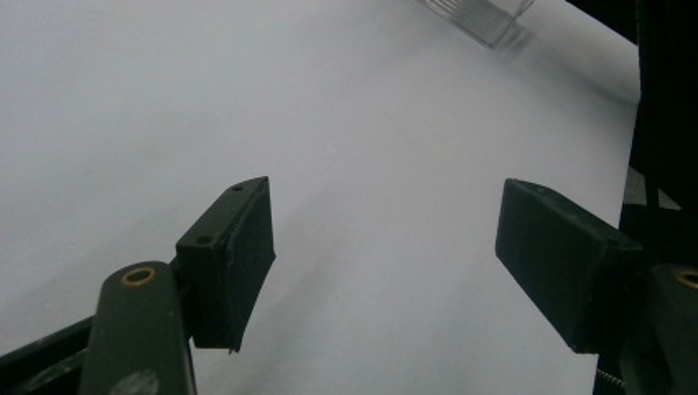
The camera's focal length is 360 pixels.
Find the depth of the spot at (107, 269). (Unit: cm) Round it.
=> Approximately 14 centimeters.
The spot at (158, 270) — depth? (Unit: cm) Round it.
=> It's about 7 centimeters away.
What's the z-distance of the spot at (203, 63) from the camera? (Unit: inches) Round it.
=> 8 inches, roughly.
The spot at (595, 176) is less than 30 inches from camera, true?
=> yes
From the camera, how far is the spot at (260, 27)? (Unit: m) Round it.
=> Somewhere near 0.25 meters.
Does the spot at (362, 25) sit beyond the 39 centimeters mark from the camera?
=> no
